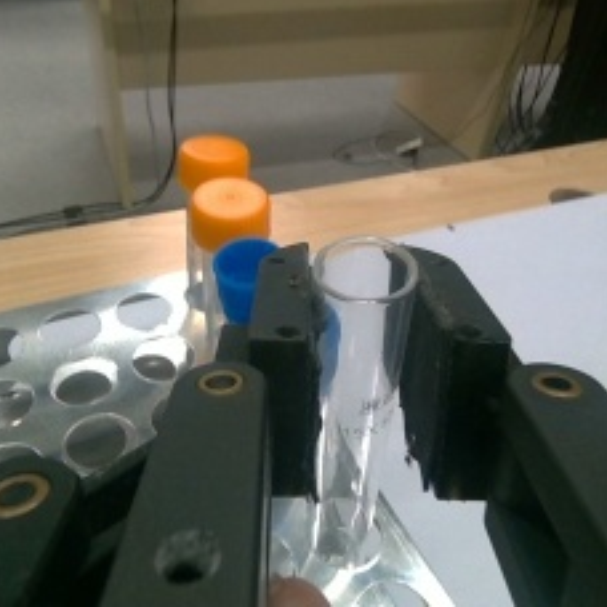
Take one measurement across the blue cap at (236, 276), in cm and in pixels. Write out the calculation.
Real size ≈ 1.7 cm
Edge pixels: (224, 310), (251, 237)
Size in the image = √((251 − 224)² + (310 − 237)²) = 78 px
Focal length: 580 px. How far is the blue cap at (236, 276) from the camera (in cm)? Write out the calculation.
Depth = focal length × real size ÷ size in the image = 580 × 1.7 ÷ 78 = 12.6 cm
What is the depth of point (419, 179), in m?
0.475
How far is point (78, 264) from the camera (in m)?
0.358
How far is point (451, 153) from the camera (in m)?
1.966
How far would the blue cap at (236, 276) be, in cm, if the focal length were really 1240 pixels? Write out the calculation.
Depth = focal length × real size ÷ size in the image = 1240 × 1.7 ÷ 78 = 27.0 cm
